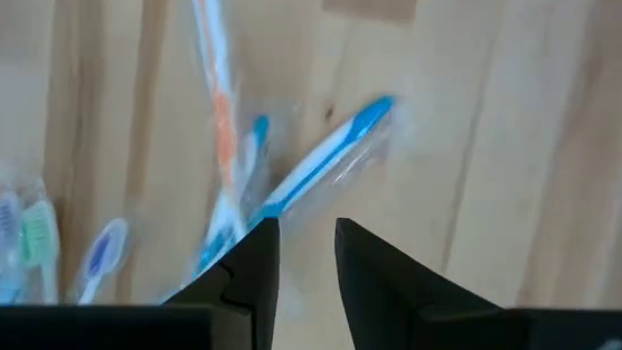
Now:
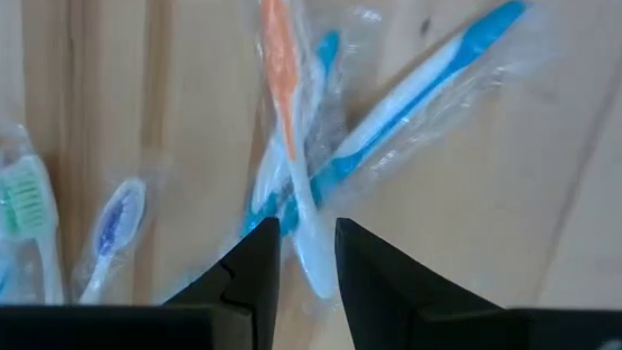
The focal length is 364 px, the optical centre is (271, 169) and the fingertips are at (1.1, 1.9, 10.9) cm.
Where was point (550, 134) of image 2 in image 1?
[427, 190]
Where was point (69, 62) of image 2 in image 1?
[78, 134]
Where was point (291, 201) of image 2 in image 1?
[233, 239]
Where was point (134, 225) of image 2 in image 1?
[117, 254]
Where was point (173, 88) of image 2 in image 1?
[151, 154]
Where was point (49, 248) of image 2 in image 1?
[51, 273]
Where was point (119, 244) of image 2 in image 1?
[105, 268]
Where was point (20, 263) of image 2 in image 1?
[28, 284]
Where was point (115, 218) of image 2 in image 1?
[103, 248]
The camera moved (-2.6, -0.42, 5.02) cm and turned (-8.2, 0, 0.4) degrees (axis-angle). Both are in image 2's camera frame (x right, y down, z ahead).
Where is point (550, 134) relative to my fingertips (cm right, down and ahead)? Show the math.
In image 1: (427, 190)
Lens distortion: small
Corrected for the turn = (427, 190) rotated by (8.2, 0, -0.4) degrees = (427, 137)
Parallax in x = 427 - 550 = -123 px
Pixels from centre = 427 - 271 = 156 px
Depth = (focal length * move right - pixels from centre * move ahead) / parallax = (364 * (-2.6) - 156 * 5.02) / (-123) = (-946.4 - 783.12) / (-123) = -1729.52 / (-123) = 14.1 cm
Right of the camera ~ 11.0 cm
Down from the camera ~ -1.4 cm
From the fingertips = (right, down, depth) - fingertips = (11.0, -1.4, 14.1) - (1.1, 1.9, 10.9) = (9.9, -3.3, 3.2) cm
Would closing now pinch that exact spot? no
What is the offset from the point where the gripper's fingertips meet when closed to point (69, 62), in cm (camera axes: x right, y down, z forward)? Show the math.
In image 1: (78, 134)
Lens distortion: small
Corrected for the turn = (78, 134) rotated by (8.2, 0, -0.4) degrees = (73, 82)
Parallax in y = 82 - 62 = 20 px
Pixels from centre = 82 - 169 = -87 px
Depth = (focal length * move down - pixels from centre * move ahead) / parallax = (364 * (-0.42) - (-87) * 5.02) / 20 = (-152.88 - (-436.74)) / 20 = 283.86 / 20 = 14.2 cm
Right of the camera = (x - centre x) * depth / focal length = (69 - 271) * 14.2 / 364 = -7.9 cm
Down from the camera = (y - centre y) * depth / focal length = (62 - 169) * 14.2 / 364 = -4.2 cm
From the fingertips = (right, down, depth) - fingertips = (-7.9, -4.2, 14.2) - (1.1, 1.9, 10.9) = (-9.0, -6.1, 3.3) cm
Would closing now pinch that exact spot? no
